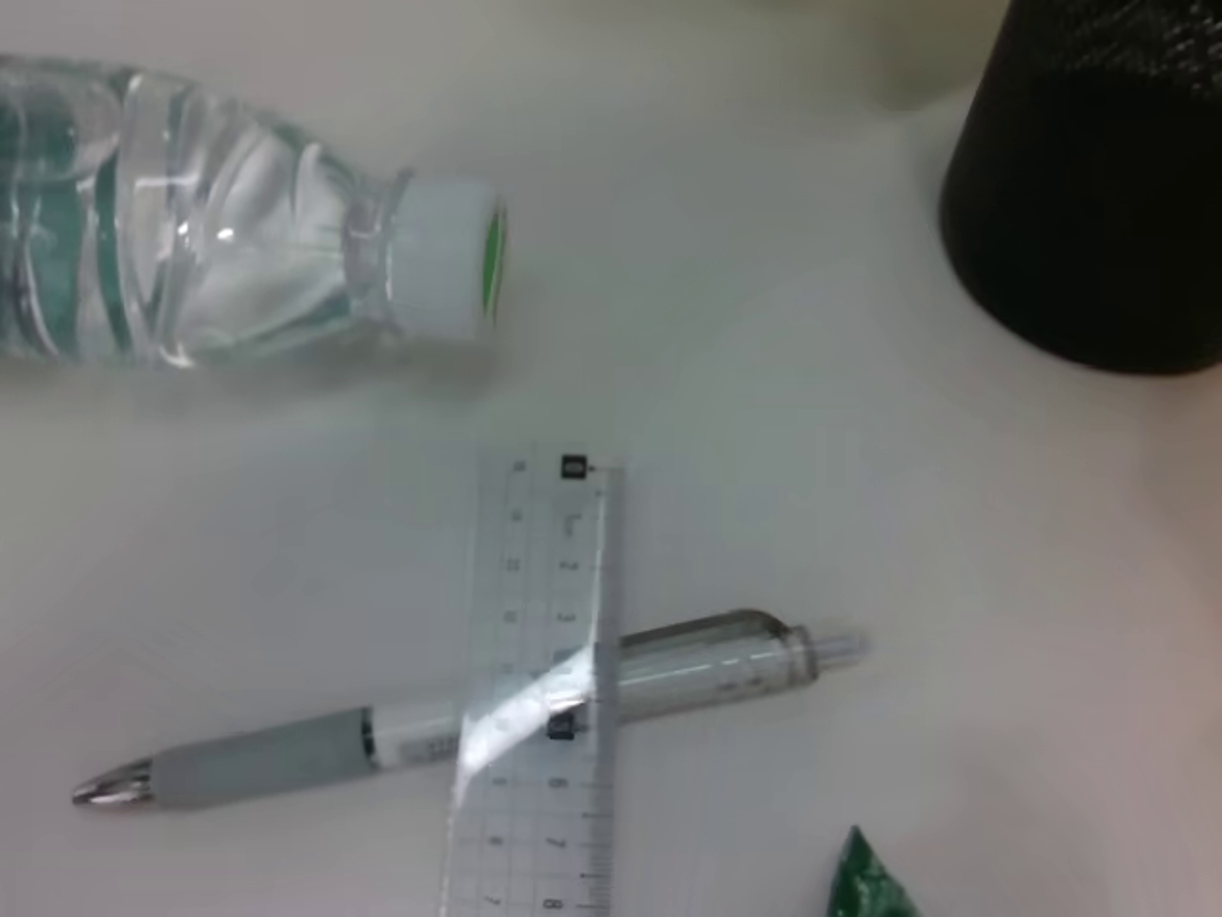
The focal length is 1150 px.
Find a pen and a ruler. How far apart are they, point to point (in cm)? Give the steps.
Pen: pixel (728, 658), depth ~ 22.2 cm
Ruler: pixel (531, 807), depth ~ 21.3 cm
Offset in the image plane ~ 4.5 cm
Depth offset = 22.2 - 21.3 = 0.9 cm
Distance = sqrt(offset in the image plane**2 + depth offset**2) = sqrt(4.5**2 + 0.9**2) = 4.6 cm
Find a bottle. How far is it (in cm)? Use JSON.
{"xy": [184, 230], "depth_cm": 20.9}
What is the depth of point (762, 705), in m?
0.221
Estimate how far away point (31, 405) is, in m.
0.250
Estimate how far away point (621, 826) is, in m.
0.211
